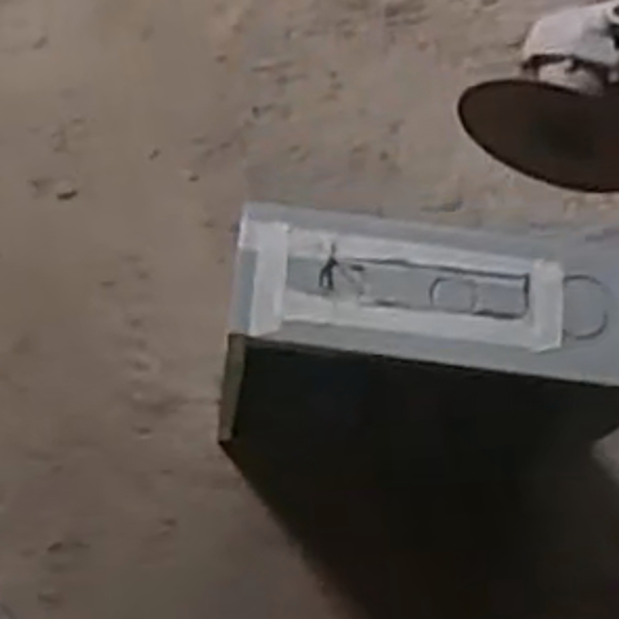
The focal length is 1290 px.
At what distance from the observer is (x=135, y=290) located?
1.019 m

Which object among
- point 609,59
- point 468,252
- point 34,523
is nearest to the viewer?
point 609,59

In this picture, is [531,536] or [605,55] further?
[531,536]

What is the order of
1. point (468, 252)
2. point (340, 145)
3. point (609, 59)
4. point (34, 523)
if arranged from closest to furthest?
1. point (609, 59)
2. point (468, 252)
3. point (34, 523)
4. point (340, 145)

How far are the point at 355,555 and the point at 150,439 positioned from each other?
0.180m

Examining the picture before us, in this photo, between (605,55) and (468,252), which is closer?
(605,55)

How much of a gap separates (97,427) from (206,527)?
11.6cm

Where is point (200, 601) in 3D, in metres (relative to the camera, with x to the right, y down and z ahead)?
(-0.080, 0.215, 0.934)

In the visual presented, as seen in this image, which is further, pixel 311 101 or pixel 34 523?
pixel 311 101

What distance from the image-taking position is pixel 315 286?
725mm

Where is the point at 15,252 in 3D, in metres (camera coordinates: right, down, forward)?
(-0.234, -0.046, 1.014)

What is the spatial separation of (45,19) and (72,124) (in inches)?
3.88

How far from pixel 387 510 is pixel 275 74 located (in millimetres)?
374

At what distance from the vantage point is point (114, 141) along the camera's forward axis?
41.43 inches

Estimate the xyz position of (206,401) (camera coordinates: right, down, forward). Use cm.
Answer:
(-8.0, 7.2, 99.8)

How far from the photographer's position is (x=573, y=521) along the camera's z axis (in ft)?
3.167

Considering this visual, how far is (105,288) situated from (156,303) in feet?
0.137

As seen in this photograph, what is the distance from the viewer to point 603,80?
1.840ft

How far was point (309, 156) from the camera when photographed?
1.067 m

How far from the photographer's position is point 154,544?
0.950 metres

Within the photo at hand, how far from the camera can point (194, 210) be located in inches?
41.20

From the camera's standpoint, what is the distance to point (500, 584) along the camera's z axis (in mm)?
943

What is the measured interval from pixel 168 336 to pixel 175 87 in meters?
0.214
